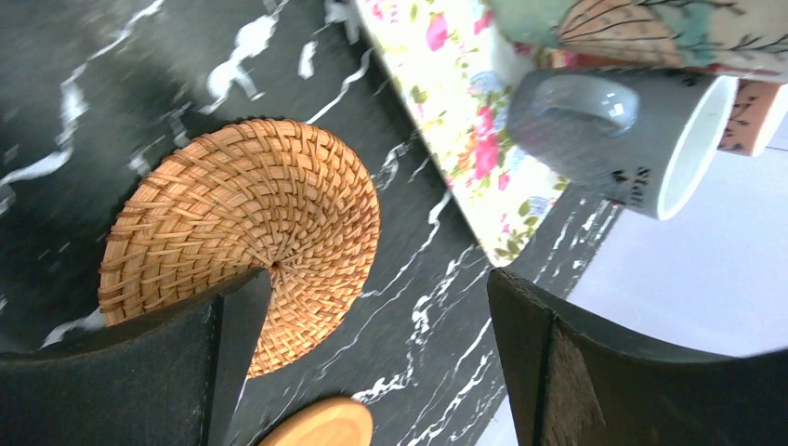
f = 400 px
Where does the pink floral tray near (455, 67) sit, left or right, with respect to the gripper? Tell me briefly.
The pink floral tray near (455, 67)? right.
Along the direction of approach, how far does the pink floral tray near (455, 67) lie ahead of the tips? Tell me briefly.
Around 9.1 centimeters to go.
